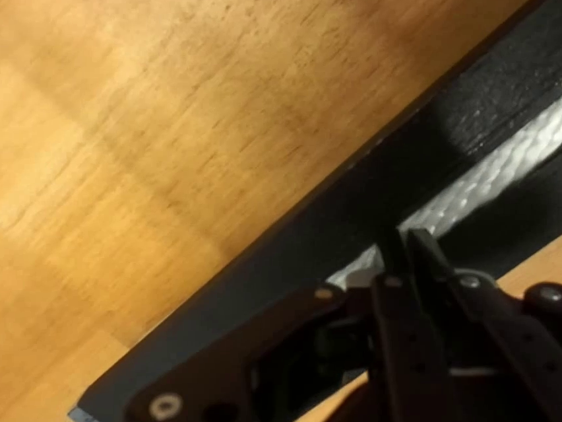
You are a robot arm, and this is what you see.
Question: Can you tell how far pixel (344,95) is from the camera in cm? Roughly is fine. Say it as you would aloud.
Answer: twenty centimetres

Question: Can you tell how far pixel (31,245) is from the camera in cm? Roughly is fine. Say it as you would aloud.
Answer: twenty-five centimetres

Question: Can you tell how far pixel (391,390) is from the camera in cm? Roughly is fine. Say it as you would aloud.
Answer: eight centimetres

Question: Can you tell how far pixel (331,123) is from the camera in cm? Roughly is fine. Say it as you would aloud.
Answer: twenty-one centimetres

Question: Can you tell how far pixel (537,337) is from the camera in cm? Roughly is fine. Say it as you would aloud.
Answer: nine centimetres

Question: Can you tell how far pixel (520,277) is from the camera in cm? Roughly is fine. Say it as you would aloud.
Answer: twenty-three centimetres

